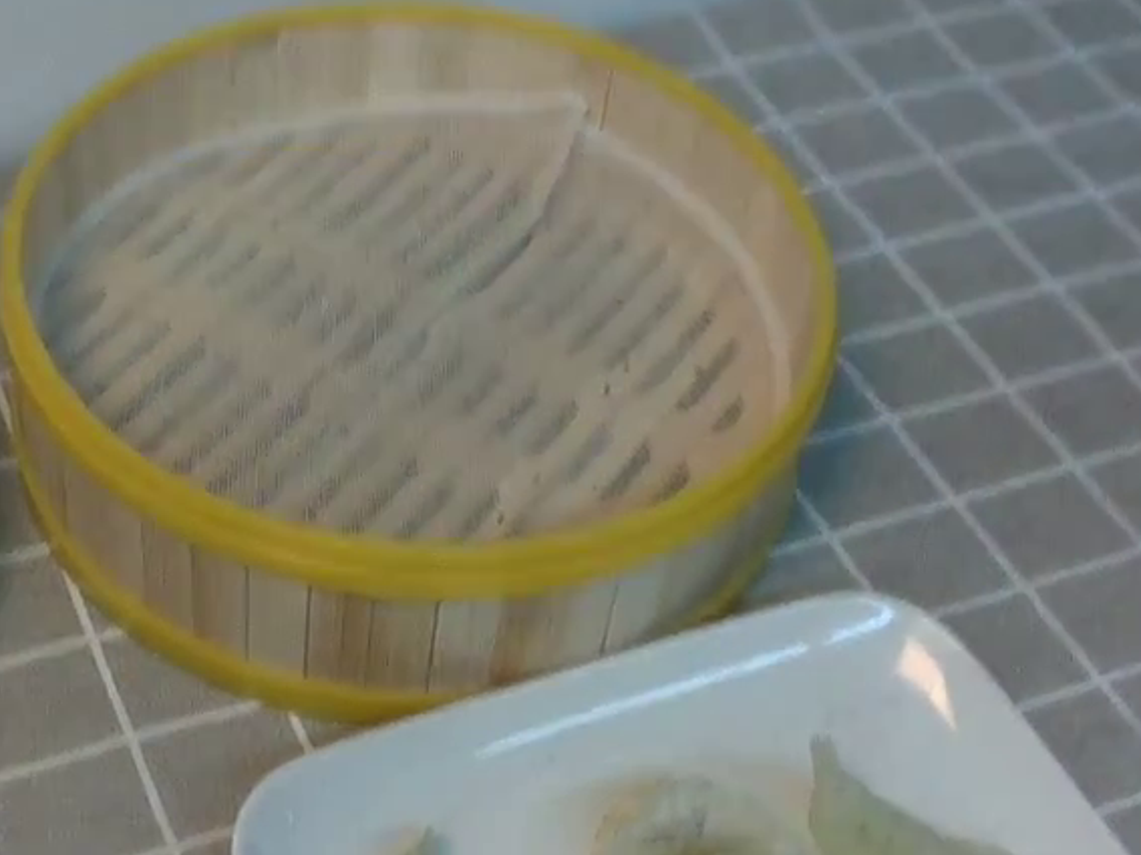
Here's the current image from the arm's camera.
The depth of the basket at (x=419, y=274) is 61.5 cm.
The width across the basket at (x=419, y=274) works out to 24.9 cm.
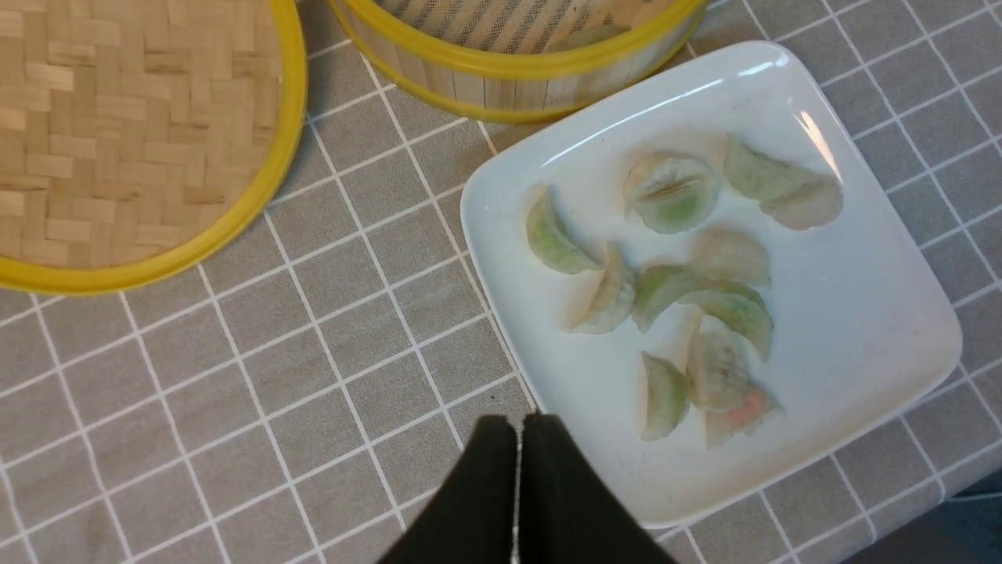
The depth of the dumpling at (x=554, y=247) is 40.1 cm.
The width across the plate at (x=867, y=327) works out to 23.7 cm.
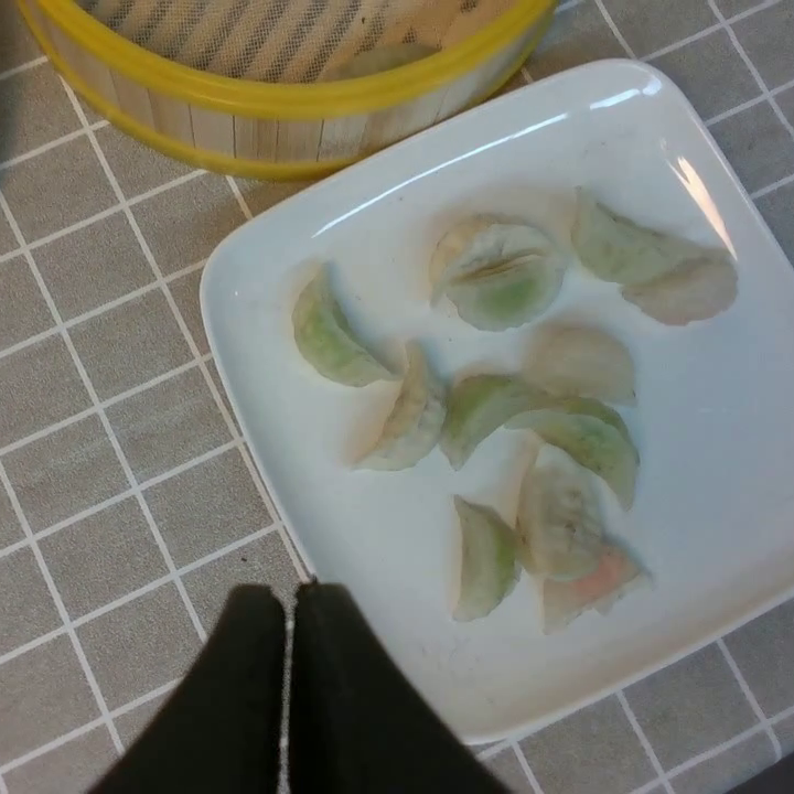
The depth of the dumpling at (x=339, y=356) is 40.2 cm.
